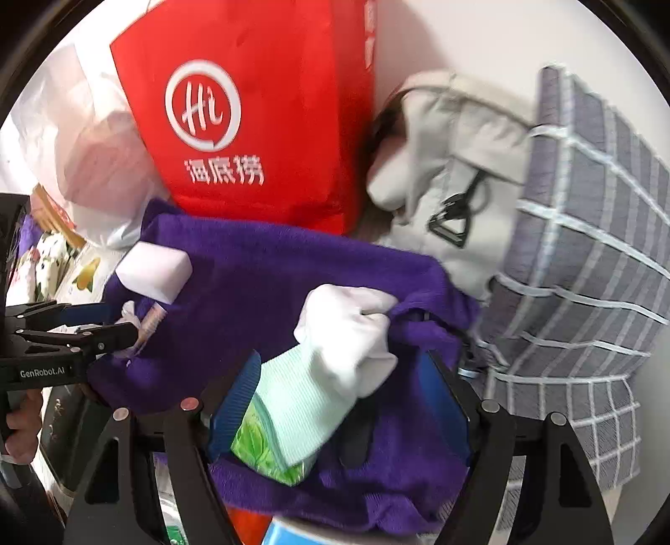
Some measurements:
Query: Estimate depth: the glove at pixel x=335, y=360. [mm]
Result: 138 millimetres
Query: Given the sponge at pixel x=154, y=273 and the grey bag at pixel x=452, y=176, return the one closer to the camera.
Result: the grey bag
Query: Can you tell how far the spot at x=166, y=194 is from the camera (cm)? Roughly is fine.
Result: 27 centimetres
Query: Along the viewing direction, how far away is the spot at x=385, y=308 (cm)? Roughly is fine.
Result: 17 centimetres
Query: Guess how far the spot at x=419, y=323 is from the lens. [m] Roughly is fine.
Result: 0.17 metres
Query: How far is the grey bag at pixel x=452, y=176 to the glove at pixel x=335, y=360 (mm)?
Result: 151 millimetres
